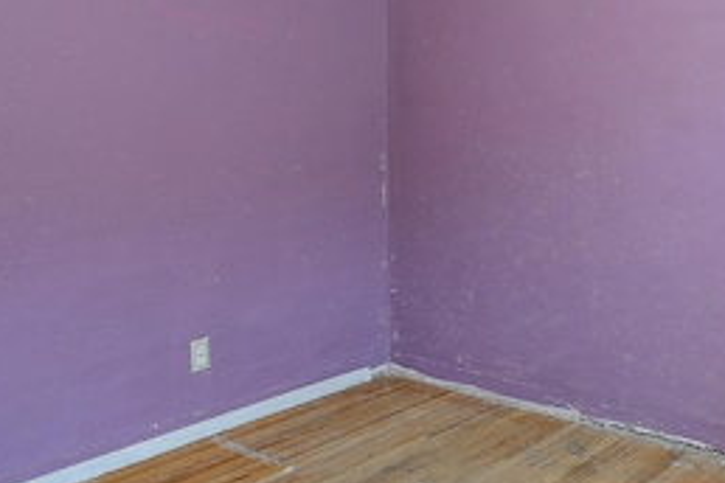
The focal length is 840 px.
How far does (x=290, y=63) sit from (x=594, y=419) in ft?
6.15

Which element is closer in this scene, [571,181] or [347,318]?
[571,181]

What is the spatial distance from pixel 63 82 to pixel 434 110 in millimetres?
1444

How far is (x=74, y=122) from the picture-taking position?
9.86 feet

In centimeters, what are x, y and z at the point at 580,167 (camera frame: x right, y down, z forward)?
(85, -29, 318)

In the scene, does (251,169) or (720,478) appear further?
(251,169)

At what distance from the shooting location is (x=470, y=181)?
3.59 metres

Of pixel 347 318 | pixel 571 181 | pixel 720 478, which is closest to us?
pixel 720 478

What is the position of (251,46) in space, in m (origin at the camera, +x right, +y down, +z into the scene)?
(-0.41, -0.77, 3.39)

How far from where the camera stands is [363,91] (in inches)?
150

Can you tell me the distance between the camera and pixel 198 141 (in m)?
3.30

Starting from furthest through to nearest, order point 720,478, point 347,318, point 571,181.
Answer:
point 347,318, point 571,181, point 720,478

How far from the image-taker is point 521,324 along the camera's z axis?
348 centimetres

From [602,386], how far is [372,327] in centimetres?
116

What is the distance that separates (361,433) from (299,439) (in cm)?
22

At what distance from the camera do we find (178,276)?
3.33 metres

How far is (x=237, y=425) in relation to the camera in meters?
3.54

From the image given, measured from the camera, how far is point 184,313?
3.36m

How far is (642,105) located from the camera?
2930 mm

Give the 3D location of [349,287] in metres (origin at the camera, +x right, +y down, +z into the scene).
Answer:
(-0.03, 0.19, 3.86)

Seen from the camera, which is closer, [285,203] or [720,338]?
[720,338]

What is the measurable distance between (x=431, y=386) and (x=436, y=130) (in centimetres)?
112

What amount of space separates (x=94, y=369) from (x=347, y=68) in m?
1.50
